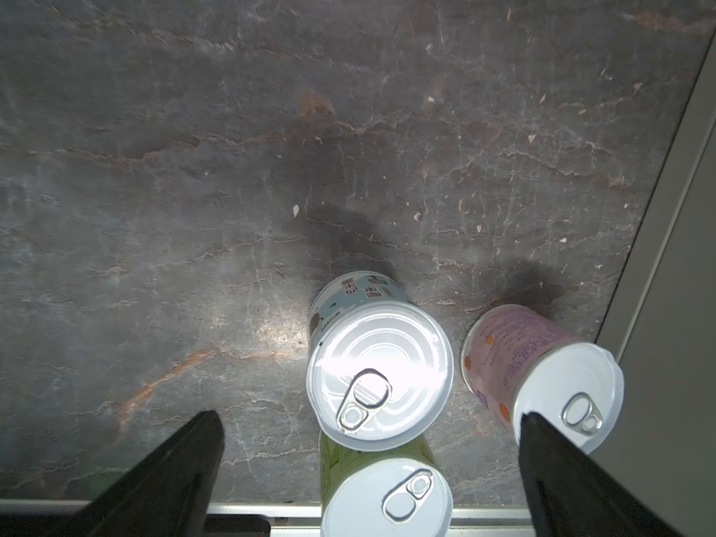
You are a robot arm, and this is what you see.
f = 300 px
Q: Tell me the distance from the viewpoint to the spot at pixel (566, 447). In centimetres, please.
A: 7.6cm
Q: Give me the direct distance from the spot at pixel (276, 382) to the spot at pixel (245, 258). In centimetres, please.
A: 8.2cm
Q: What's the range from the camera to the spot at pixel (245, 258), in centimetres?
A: 18.8cm
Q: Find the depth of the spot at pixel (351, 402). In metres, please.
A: 0.152m
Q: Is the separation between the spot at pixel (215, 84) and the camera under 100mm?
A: no
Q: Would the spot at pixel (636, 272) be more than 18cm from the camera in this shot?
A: yes
